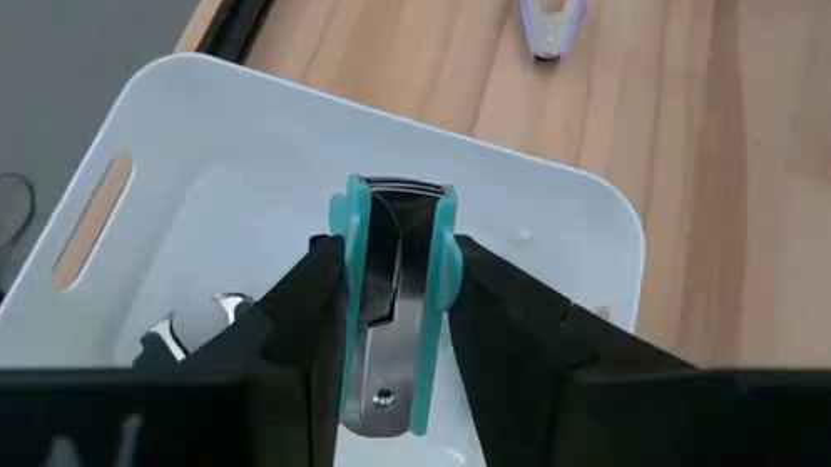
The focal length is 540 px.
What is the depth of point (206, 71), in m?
0.211
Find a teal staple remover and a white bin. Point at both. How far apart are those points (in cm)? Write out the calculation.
Teal staple remover: pixel (392, 215), depth ≈ 10.4 cm
White bin: pixel (243, 143), depth ≈ 24.7 cm
Offset across the image ≈ 6.1 cm
Depth offset = 24.7 - 10.4 = 14.3 cm
Straight-line distance = sqrt(offset across the image^2 + depth offset^2) = sqrt(6.1^2 + 14.3^2) = 15.5 cm
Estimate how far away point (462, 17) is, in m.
0.314
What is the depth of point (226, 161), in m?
0.265
